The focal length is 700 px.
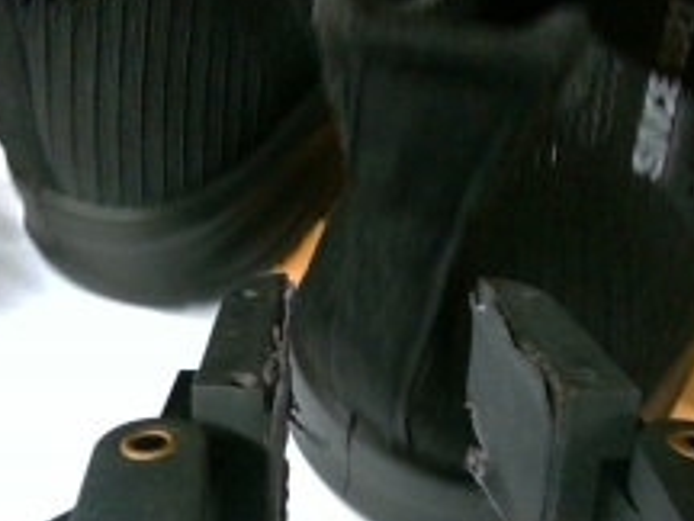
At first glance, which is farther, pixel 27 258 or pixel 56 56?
pixel 27 258

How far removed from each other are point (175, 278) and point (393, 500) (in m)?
0.081

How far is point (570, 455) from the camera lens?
0.073 metres

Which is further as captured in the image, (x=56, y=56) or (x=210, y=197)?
(x=210, y=197)

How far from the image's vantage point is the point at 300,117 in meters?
0.185

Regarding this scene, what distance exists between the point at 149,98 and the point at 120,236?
37mm

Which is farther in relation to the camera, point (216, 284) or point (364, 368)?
point (216, 284)

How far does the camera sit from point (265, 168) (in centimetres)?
18.2

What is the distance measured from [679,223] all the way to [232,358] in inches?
4.10

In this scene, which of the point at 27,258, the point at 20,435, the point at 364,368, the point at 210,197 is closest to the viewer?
the point at 364,368

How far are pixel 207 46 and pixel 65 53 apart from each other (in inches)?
1.17

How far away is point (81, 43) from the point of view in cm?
14.6

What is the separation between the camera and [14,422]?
7.95 inches

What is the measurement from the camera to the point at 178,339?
0.210 m

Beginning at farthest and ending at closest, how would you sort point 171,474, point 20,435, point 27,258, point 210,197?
point 27,258
point 20,435
point 210,197
point 171,474

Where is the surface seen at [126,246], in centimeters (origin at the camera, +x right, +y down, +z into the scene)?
(-5.6, -0.4, 17.5)

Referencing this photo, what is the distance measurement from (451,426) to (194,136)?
0.088 meters

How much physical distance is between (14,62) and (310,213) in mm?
87

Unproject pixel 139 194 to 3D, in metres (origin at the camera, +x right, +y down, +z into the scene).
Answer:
(-0.050, -0.016, 0.167)

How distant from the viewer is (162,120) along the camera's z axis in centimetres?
15.9

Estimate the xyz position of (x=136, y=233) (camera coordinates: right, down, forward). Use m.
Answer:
(-0.053, -0.007, 0.173)

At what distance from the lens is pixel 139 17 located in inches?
5.70

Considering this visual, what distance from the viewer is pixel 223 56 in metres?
0.158
